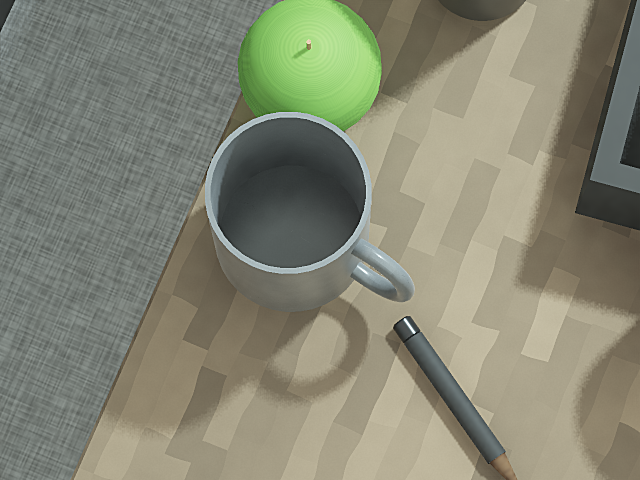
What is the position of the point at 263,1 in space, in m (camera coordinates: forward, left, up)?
(2.072, 0.053, 0.224)

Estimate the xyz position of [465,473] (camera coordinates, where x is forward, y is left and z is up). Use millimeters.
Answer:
(1214, -80, -128)

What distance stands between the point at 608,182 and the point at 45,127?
0.966 metres

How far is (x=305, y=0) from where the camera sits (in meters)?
1.211

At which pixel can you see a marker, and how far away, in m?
(454, 396), 1.211 m

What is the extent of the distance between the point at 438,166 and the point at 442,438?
6.10 inches

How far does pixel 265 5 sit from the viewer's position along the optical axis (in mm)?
2071

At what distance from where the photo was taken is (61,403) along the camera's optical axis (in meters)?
1.988

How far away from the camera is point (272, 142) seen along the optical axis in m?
1.197

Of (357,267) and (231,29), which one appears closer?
(357,267)

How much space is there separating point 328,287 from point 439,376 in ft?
0.265

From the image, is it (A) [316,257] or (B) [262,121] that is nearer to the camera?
(B) [262,121]

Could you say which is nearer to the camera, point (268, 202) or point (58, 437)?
point (268, 202)

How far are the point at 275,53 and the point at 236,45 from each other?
0.874 meters

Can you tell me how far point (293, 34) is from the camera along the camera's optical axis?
119.4 centimetres

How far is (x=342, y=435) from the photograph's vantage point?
1.219m

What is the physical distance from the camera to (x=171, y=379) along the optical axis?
122.6cm

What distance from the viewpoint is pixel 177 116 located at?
2047 mm
